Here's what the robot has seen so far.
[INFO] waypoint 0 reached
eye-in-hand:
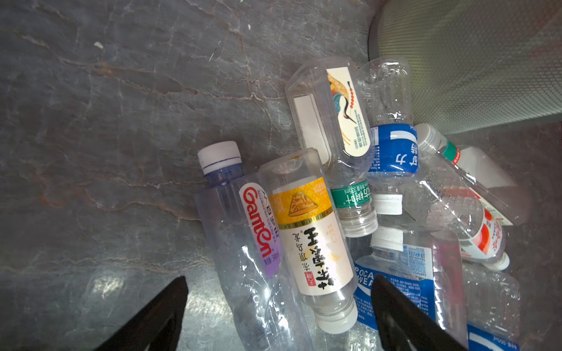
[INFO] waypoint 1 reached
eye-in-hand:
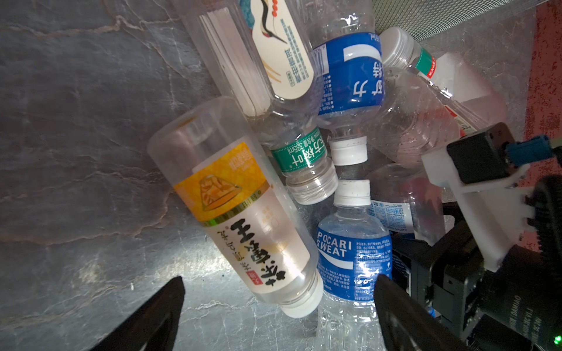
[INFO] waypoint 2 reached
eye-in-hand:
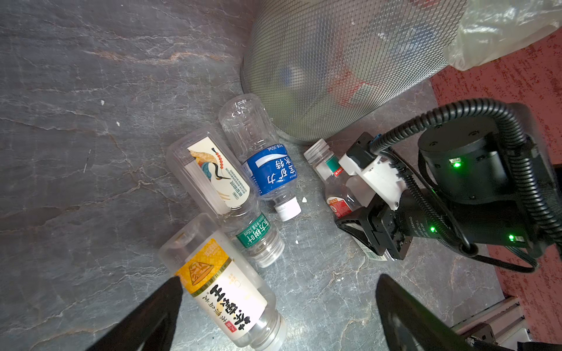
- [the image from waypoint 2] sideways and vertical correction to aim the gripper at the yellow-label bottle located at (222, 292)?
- Left 0.051 meters / down 0.086 meters.
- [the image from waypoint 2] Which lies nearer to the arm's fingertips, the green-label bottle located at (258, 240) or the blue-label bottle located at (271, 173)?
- The green-label bottle.
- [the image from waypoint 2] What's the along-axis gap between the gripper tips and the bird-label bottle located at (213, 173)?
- Approximately 0.126 meters.
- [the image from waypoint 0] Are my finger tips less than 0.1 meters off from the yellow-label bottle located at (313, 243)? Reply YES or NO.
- YES.
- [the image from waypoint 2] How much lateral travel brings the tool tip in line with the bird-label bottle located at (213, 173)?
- Left 0.067 meters.
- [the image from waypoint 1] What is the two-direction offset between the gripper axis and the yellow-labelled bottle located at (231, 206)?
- Left 0.024 meters / up 0.025 meters.
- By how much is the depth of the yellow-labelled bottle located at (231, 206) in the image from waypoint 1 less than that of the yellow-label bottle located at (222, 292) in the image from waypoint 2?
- 0.077 meters.
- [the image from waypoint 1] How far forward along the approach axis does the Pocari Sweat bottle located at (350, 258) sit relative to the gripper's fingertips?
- Approximately 0.048 meters.
